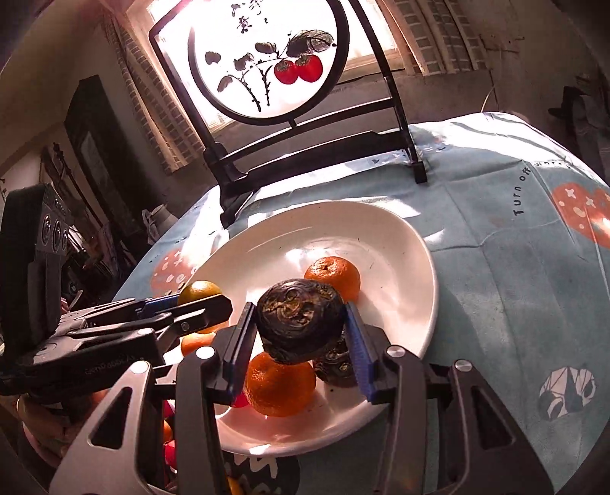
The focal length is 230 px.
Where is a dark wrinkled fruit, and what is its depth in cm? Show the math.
Location: (299, 314)
Edge pixels: (258, 330), (345, 308)
Size in pixels = sqrt((345 - 258)^2 + (330 - 308)^2) = 90 px
Real size ≈ 4.3 cm
Depth = focal length * real size / size in pixels = 230 * 4.3 / 90 = 11.0 cm
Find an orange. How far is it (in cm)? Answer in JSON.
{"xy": [280, 385], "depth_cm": 11.2}
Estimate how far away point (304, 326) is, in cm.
10.1
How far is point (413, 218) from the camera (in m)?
0.234
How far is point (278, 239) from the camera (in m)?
0.280
